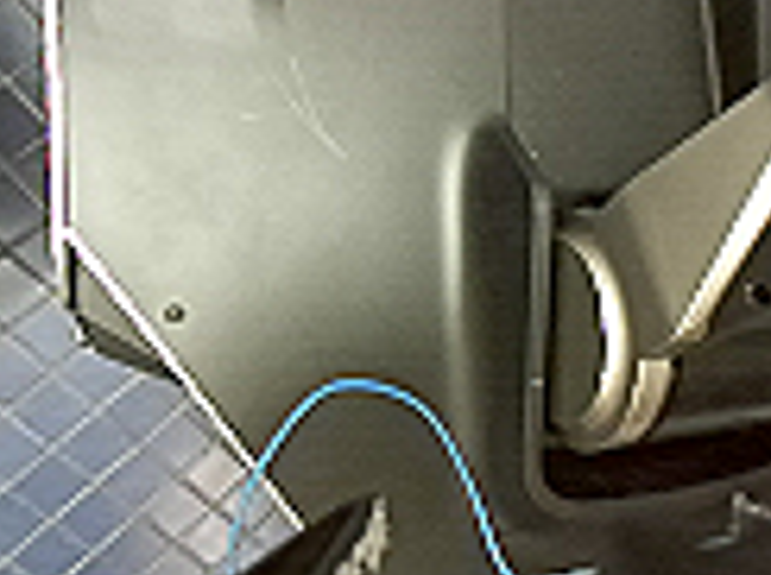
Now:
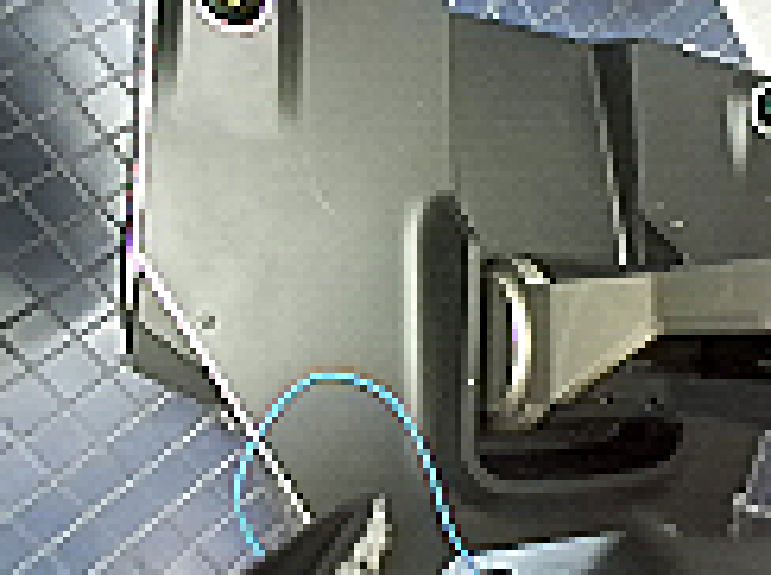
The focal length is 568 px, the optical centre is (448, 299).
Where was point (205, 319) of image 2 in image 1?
[169, 311]
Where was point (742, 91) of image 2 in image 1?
out of view
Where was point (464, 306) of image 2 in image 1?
[527, 286]
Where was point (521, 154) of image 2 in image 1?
[597, 52]
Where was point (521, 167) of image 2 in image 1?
[597, 70]
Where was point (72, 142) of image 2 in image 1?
[13, 45]
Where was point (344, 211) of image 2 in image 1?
[356, 149]
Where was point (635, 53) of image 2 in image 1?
out of view
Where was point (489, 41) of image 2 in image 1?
out of view
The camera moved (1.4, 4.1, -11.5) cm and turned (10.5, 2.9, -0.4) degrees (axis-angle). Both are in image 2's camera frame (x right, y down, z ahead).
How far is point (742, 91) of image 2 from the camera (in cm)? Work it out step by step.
Match in image 1: out of view, so can't triangulate
Depth ≈ 58.9 cm
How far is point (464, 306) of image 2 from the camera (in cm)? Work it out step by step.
Match in image 1: (527, 286)
Lens distortion: small
With the camera's turn undone = (527, 286) rotated by (-10.5, -2.9, 0.4) degrees = (498, 391)
Parallax in y = 391 - 306 = 85 px
Pixels from centre = 391 - 299 = 92 px
Depth = (focal length × move down - pixels from centre × move ahead) / parallax = (568 × 4.1 - 92 × (-11.5)) / 85 = (2328.8 - (-1058)) / 85 = 3386.8 / 85 = 39.8 cm
